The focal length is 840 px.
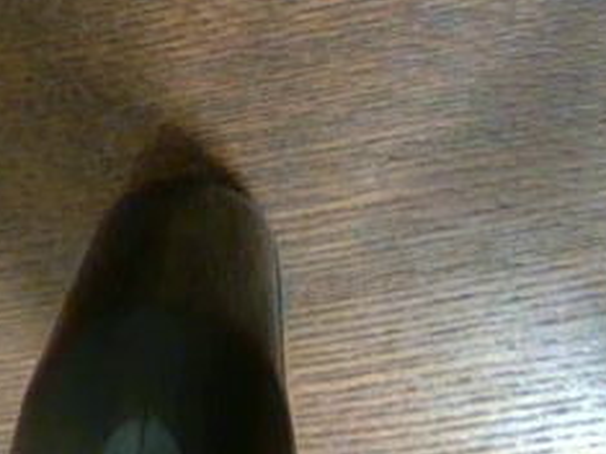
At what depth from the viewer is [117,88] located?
0.14 metres

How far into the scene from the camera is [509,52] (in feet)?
0.46

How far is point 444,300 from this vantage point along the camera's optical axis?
15.5 centimetres

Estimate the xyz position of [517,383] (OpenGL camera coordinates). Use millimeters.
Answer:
(39, -29, -163)

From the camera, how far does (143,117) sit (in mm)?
139

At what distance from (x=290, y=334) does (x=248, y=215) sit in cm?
2.6

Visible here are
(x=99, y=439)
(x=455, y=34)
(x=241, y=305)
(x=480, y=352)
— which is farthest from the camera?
(x=480, y=352)

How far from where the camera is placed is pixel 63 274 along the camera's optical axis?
0.15m

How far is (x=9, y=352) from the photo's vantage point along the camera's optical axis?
0.15m

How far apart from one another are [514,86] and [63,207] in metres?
0.08

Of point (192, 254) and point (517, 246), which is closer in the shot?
point (192, 254)

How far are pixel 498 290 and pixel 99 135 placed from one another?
75mm

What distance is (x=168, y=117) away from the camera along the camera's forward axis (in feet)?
0.46

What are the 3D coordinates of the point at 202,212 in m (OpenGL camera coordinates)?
(-0.016, 0.002, -0.134)

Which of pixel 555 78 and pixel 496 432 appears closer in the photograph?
pixel 555 78

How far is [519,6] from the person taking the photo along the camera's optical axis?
5.35 inches

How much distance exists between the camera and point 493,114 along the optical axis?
0.14 metres

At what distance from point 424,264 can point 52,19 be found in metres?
0.08

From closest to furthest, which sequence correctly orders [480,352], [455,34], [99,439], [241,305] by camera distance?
[99,439] < [241,305] < [455,34] < [480,352]

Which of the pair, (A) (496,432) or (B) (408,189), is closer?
(B) (408,189)

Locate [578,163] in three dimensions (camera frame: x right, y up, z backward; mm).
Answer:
(45, 10, -146)
